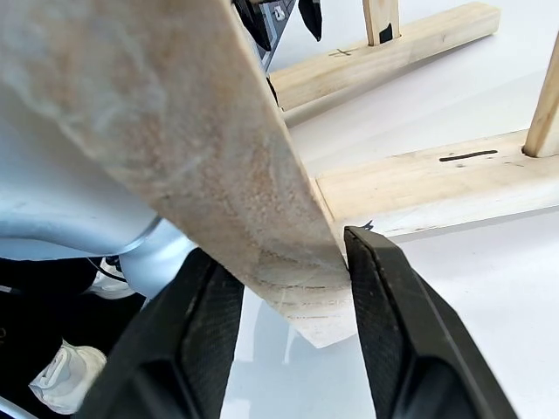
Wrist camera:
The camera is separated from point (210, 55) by 0.048 m.
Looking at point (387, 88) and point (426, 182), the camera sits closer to point (426, 182).
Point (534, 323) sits 0.114 m from the camera.
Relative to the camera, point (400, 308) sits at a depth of 0.058 m.
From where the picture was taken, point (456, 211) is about 0.124 m away.
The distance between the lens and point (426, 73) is 0.253 m.
